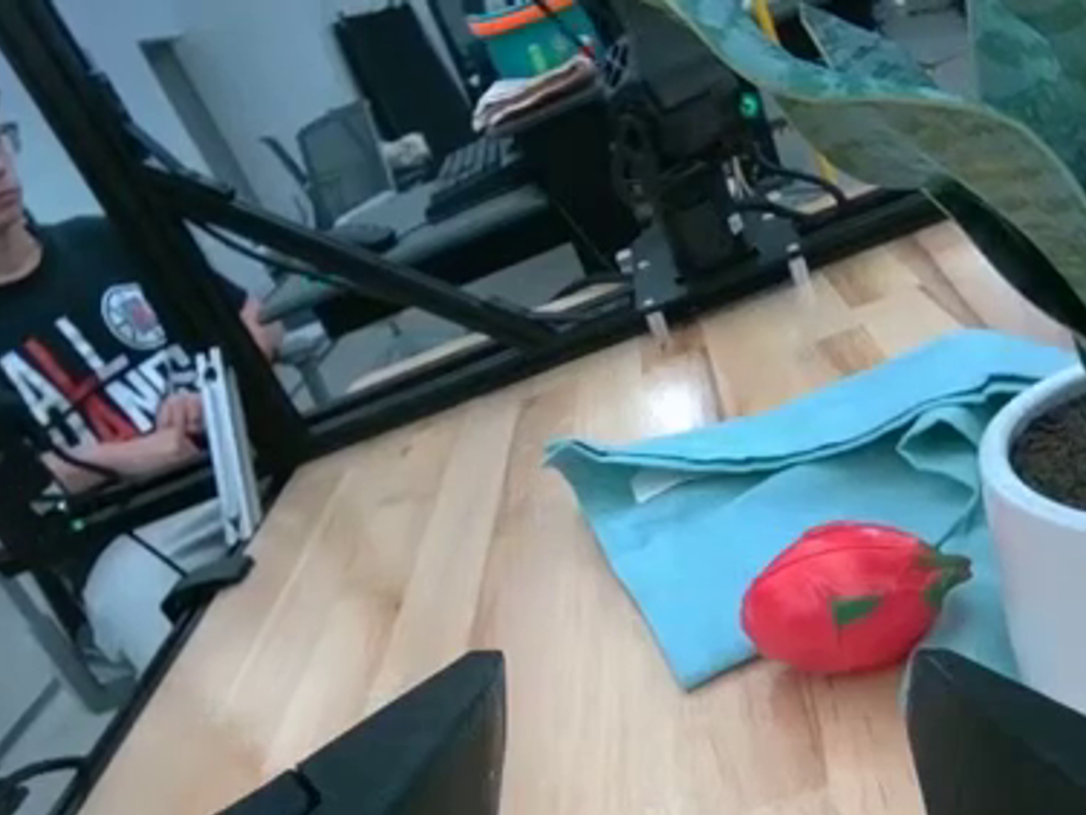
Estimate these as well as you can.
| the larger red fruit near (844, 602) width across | 62 mm |
